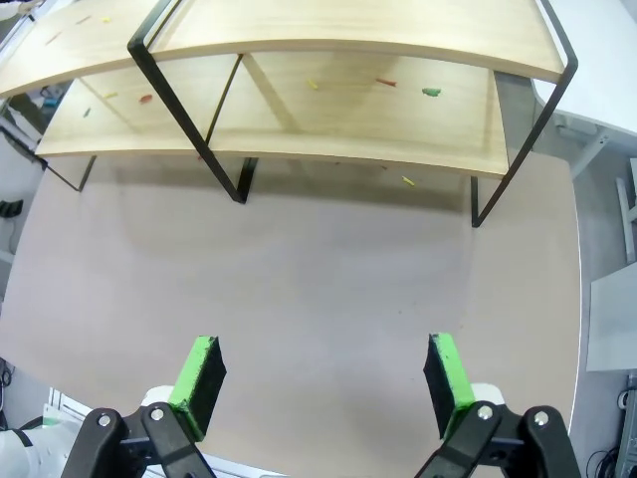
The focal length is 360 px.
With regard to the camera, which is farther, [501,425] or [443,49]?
[443,49]

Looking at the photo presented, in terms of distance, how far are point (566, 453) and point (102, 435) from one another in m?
0.118

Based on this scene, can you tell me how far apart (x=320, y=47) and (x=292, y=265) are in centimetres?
35.8

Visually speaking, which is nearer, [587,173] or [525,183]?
[525,183]

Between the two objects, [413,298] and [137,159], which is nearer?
[413,298]

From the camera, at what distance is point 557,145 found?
1335 millimetres

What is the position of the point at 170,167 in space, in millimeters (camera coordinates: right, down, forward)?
(-295, -156, 665)

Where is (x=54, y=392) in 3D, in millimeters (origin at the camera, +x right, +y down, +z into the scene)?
(-681, 377, 693)

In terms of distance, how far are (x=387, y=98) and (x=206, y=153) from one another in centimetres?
25.9

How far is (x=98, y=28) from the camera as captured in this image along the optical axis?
0.342m

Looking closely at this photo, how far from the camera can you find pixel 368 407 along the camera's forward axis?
488 millimetres

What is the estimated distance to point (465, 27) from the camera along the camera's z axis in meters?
0.261

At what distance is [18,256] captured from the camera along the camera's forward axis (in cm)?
66.0

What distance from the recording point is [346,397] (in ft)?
1.627

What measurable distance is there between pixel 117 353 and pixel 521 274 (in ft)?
2.306

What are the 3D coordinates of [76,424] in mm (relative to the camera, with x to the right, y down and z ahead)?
(-577, 424, 642)

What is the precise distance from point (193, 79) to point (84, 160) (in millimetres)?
405

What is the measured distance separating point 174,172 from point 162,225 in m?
0.111

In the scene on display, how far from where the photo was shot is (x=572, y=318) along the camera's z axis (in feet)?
1.576

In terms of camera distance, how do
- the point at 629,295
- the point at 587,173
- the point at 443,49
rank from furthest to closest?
the point at 587,173 → the point at 629,295 → the point at 443,49

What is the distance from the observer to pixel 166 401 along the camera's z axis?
9.2 centimetres

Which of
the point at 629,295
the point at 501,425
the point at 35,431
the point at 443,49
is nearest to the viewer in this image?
the point at 501,425

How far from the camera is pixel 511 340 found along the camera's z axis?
48.8cm
